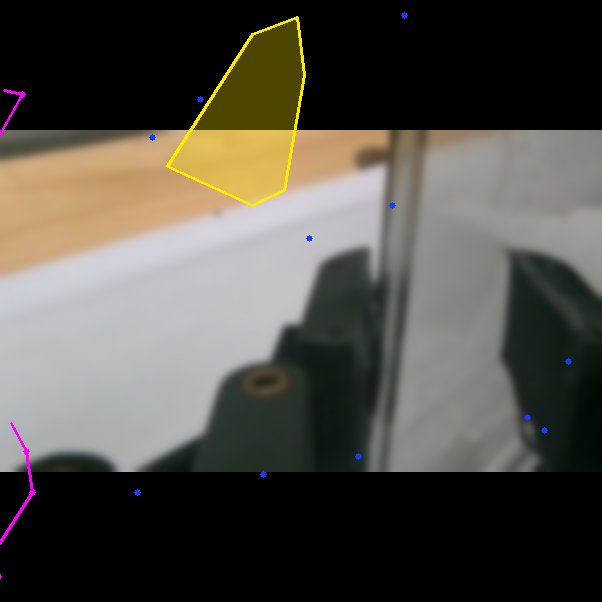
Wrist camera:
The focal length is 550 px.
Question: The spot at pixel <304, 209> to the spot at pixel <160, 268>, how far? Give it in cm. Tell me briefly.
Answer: 8.5 centimetres or so.

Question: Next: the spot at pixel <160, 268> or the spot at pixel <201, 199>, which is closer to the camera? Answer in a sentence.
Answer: The spot at pixel <160, 268> is the nearer one.

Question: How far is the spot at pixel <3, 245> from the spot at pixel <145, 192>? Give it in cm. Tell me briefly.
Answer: approx 7.5 centimetres

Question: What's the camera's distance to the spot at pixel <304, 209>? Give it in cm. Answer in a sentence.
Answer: I'd estimate 29.6 centimetres.

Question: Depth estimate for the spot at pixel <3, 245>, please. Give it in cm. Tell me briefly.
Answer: About 27.3 centimetres.

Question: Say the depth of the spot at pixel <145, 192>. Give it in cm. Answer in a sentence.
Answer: I'd say 31.6 centimetres.

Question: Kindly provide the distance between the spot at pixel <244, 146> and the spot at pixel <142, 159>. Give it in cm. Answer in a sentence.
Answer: I get 6.5 centimetres.

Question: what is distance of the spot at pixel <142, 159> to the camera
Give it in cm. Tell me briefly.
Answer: 33.7 centimetres from the camera.

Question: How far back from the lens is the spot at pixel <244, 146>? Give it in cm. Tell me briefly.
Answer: About 36.6 centimetres.

